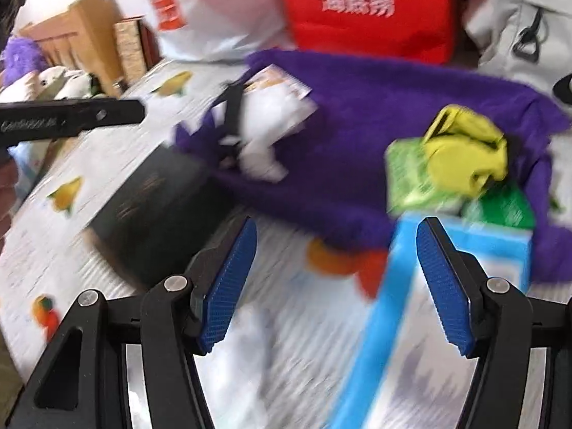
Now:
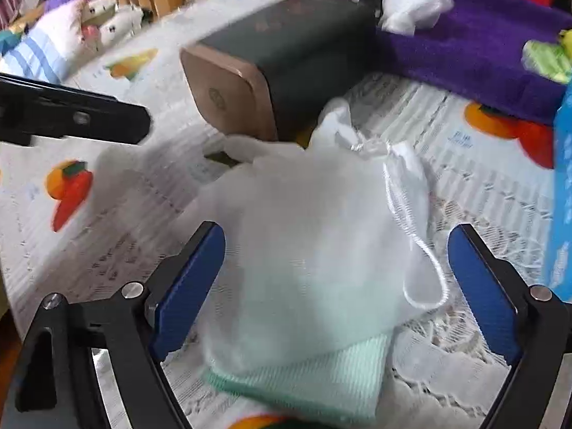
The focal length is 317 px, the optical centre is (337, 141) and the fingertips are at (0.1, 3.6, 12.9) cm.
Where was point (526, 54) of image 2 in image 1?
[388, 161]
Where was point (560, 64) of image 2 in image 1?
[421, 175]
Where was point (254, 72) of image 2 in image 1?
[119, 260]
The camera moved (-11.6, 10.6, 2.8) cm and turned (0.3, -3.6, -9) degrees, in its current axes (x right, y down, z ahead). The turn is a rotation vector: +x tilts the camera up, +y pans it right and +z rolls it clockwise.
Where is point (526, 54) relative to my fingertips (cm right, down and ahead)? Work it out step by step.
Same point in image 1: (388, 161)
Lens distortion: too large to triangulate
Estimated depth ≈ 24.6 cm
Right of the camera ≈ 17.4 cm
Down from the camera ≈ -8.0 cm
From the fingertips = (right, down, depth) - fingertips = (17.4, -8.0, 24.6) - (0.1, 3.6, 12.9) = (17.3, -11.6, 11.7) cm
Between the fingers? no
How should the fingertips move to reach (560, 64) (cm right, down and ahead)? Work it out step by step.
Same point in image 1: (421, 175)
Lens distortion: too large to triangulate
Estimated depth ≈ 21.8 cm
Right of the camera ≈ 19.3 cm
Down from the camera ≈ -6.6 cm
From the fingertips = (right, down, depth) - fingertips = (19.3, -6.6, 21.8) - (0.1, 3.6, 12.9) = (19.2, -10.2, 8.9) cm
Between the fingers? no
